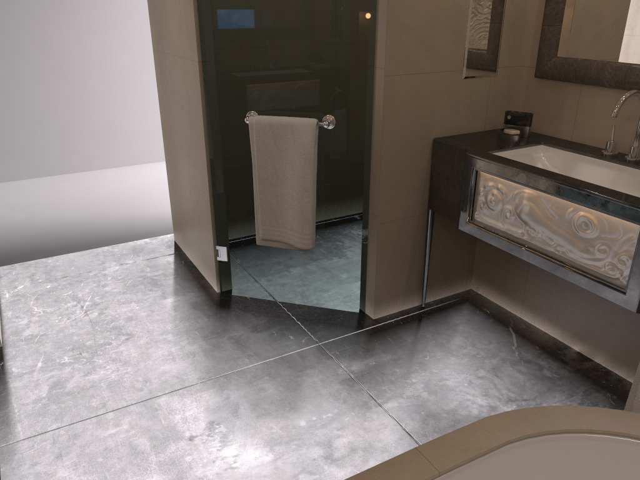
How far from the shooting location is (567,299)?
2426 mm

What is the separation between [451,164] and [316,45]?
345 cm

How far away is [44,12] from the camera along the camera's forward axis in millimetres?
4437

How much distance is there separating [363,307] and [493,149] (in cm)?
288

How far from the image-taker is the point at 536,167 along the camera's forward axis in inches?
79.7

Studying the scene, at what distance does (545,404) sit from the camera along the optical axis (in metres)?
2.11

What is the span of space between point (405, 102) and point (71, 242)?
7.77 ft

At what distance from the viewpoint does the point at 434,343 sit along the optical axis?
8.17 ft

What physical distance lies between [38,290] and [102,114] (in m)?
2.45

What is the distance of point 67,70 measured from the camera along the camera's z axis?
15.3ft

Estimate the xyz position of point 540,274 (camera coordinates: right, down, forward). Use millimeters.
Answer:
(1007, 156, 2533)

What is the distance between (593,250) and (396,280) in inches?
39.2

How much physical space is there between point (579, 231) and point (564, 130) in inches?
29.6

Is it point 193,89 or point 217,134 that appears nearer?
point 193,89

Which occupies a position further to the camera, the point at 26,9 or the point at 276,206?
the point at 26,9

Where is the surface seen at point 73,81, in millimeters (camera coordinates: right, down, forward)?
(-2097, -1347, 4714)

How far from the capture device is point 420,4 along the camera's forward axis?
2.19 meters

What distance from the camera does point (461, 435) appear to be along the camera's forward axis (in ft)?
4.00

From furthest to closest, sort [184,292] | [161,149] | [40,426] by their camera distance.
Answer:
[161,149]
[184,292]
[40,426]

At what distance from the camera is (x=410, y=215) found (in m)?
2.56

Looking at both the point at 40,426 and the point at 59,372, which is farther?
the point at 59,372

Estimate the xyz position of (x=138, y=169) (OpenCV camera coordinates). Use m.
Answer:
(-1.67, -0.65, 5.09)

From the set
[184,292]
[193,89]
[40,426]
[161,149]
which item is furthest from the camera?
[161,149]
